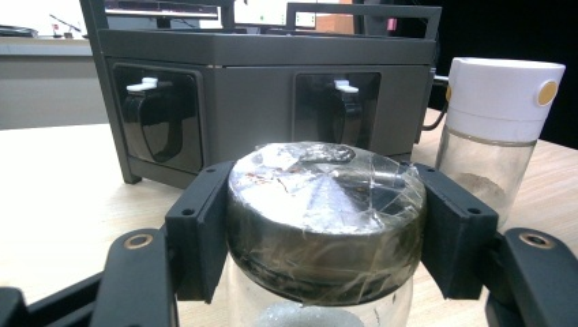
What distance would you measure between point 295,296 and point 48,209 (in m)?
0.234

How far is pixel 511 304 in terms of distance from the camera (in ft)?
0.201

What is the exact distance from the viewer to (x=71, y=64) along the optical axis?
1312mm

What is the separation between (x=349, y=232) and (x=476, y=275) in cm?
3.5

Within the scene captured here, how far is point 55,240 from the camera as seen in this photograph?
0.608ft

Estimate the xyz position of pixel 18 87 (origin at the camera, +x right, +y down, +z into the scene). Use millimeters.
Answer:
(-1159, -328, 1261)

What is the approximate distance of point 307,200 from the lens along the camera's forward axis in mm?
75

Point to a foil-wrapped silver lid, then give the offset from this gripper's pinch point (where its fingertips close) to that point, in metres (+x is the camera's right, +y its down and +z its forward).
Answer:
[326,211], offset (-0.001, 0.004, -0.042)

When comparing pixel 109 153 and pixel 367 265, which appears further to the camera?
pixel 109 153

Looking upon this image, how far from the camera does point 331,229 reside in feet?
0.215

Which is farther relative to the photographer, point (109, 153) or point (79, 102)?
point (79, 102)

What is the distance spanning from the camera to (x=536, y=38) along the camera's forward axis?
3.780 ft

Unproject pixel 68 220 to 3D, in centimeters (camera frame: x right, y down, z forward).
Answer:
(-15.5, 3.9, 20.7)

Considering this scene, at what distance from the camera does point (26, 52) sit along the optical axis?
1225 millimetres

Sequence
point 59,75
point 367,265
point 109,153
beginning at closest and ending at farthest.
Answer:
point 367,265, point 109,153, point 59,75

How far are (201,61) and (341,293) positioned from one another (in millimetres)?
159

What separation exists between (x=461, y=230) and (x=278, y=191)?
45mm

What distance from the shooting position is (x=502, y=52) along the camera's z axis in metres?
1.266
